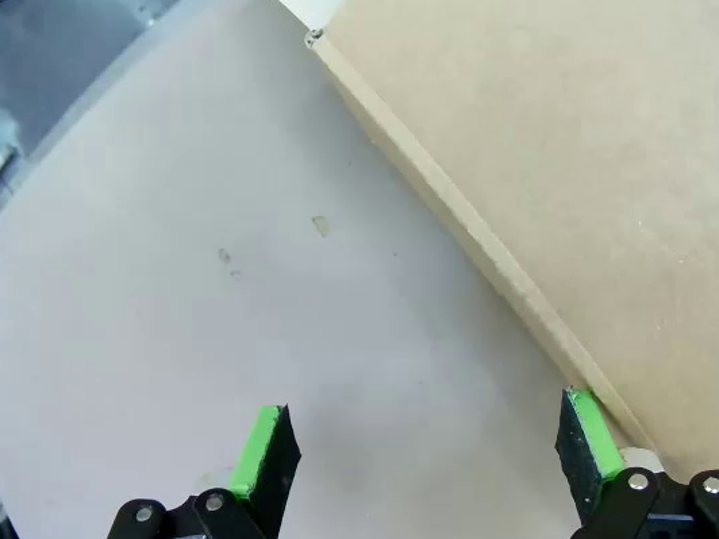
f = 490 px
(1) Estimate the distance that separates the spot at (8, 92) and the spot at (420, 377). Answer in inches.
Solution: It's about 85.6 inches.
(2) From this vantage point, how far off is the spot at (389, 310)? Answer in inches.
Solution: 9.8 inches from the camera.
(3) checking depth order, the spot at (446, 2) or the spot at (202, 101) nearer the camera?
Solution: That's the spot at (446, 2).
(4) Camera-to-spot at (420, 377) range? Answer in inches.
Solution: The spot at (420, 377) sits about 9.5 inches away.
(5) What's the distance from my viewpoint to the spot at (533, 465)? Answer in inches.
Solution: Roughly 8.8 inches.
(6) depth from camera for the spot at (502, 12)
Answer in inches.
Solution: I'd say 4.6 inches.
